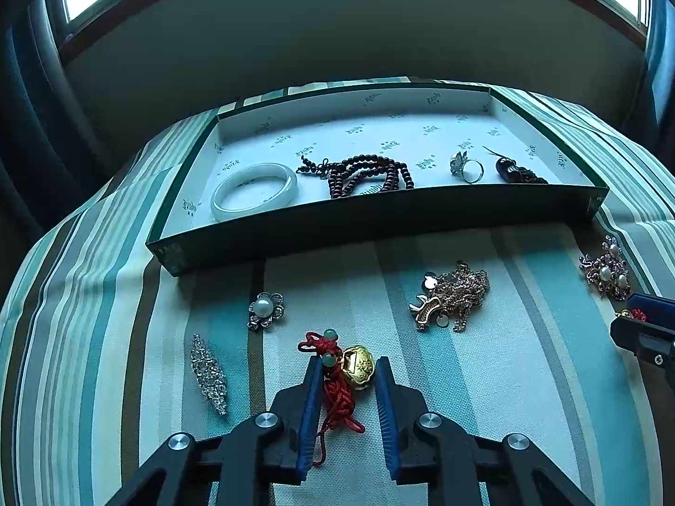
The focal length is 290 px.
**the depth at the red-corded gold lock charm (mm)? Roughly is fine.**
Roughly 117 millimetres.

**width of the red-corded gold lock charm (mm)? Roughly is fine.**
I'd put it at 14 millimetres.

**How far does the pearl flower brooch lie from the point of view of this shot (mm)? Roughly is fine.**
143 millimetres.

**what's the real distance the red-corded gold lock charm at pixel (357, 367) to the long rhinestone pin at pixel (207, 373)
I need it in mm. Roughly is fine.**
Close to 73 millimetres.

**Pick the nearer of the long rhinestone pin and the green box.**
The long rhinestone pin sits closer.

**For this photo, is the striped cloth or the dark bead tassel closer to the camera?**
The striped cloth is closest.

